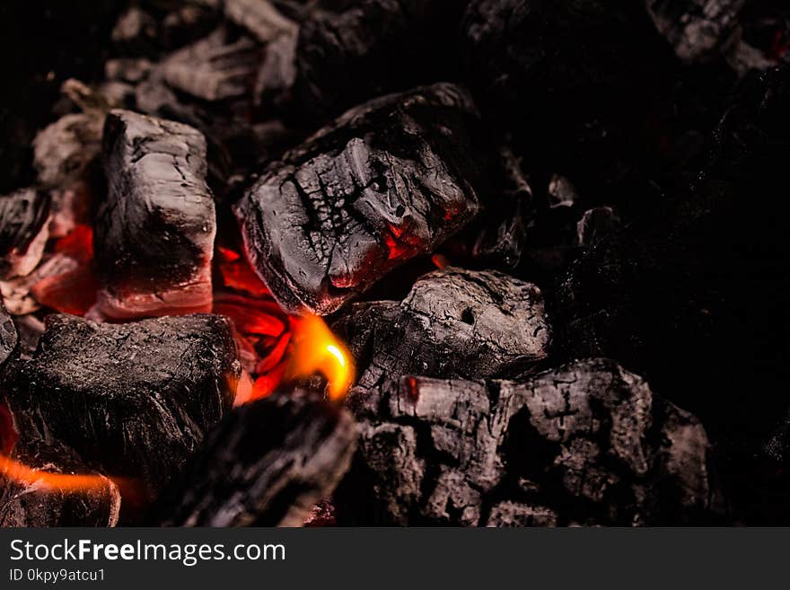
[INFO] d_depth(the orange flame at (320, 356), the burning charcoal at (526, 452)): 3.7 cm
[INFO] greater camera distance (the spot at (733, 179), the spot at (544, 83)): the spot at (544, 83)
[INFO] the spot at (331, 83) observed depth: 24.2 cm
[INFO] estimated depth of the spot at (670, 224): 18.5 cm
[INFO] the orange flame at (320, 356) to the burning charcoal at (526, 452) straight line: 6.2 cm
